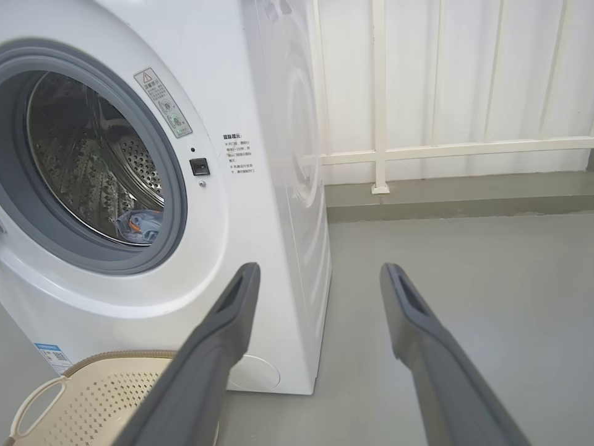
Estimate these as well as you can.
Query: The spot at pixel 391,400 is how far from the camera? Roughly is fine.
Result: 52 cm
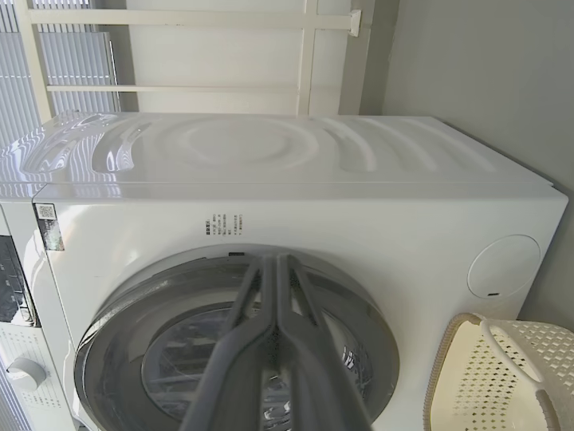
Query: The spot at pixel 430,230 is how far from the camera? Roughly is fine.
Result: 50 cm
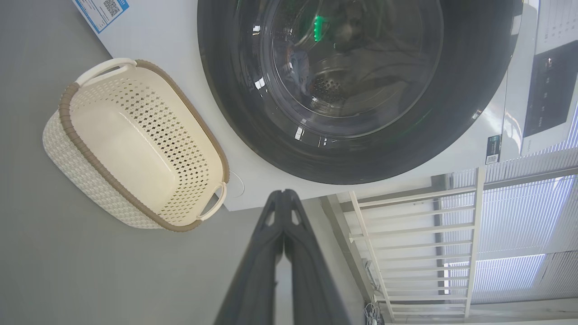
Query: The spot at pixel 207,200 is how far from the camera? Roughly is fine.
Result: 44 cm
